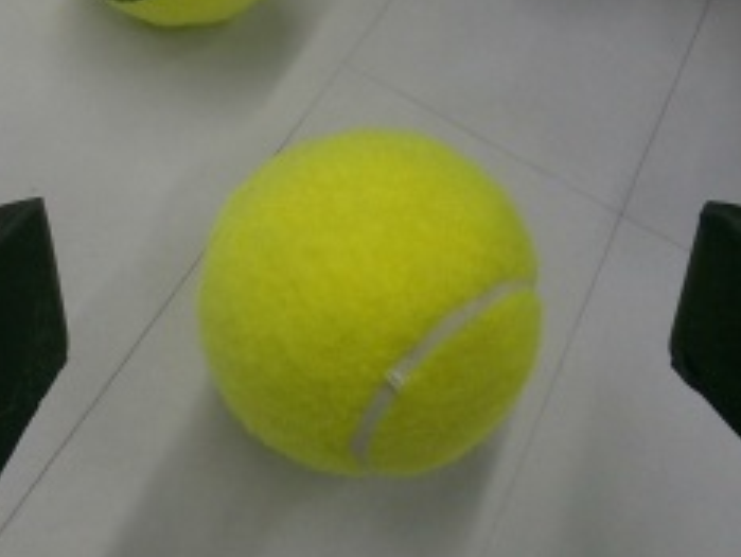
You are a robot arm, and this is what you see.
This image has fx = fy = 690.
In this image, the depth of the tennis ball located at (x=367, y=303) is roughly 10.8 centimeters.
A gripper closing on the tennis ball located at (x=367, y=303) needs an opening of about 6.0 centimeters.
